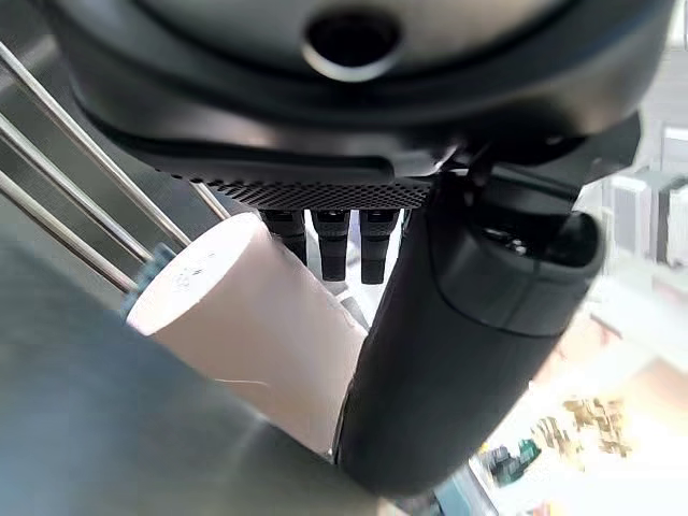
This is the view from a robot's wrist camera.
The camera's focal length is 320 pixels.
1. What's the camera's distance to the spot at pixel (217, 467)? Answer in metres.
roughly 0.064 metres
2. quick q: the spot at pixel (367, 454) farther from cam than the spot at pixel (59, 271)? True or false?
true
3. Depth-wise, the spot at pixel (231, 385) or the spot at pixel (366, 470): which comes first?
the spot at pixel (366, 470)
4. Guess how far the spot at pixel (382, 329) is from the lens. Answer in metres.
roughly 0.076 metres
5. camera to the spot at pixel (385, 324) distance pls
Answer in metres.
roughly 0.075 metres
